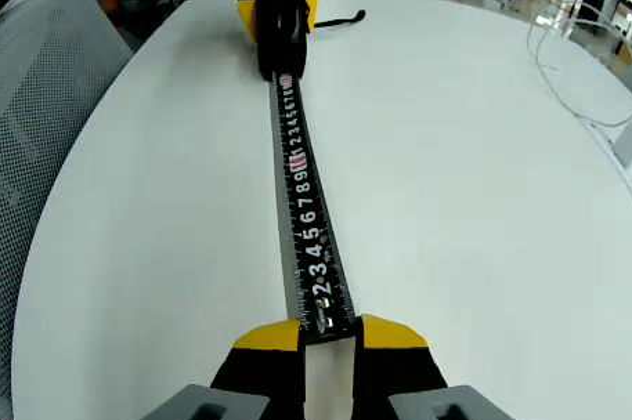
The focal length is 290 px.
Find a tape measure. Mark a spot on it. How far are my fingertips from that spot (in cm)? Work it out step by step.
Where the fingertips would meet: at (340, 306), depth ~ 12.5 cm
Tape measure: at (325, 312), depth ~ 11.8 cm
Forward = object depth - fingertip depth = 11.8 - 12.5 = -0.7 cm
Right of the fingertips ~ -0.7 cm
Down from the fingertips ~ -0.1 cm
Distance = sqrt(forward**2 + right**2 + down**2) = sqrt((-0.7)**2 + (-0.7)**2 + (-0.1)**2) = 1.0 cm
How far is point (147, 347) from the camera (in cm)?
10.6
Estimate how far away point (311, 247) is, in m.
0.142
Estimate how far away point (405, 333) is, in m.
0.088
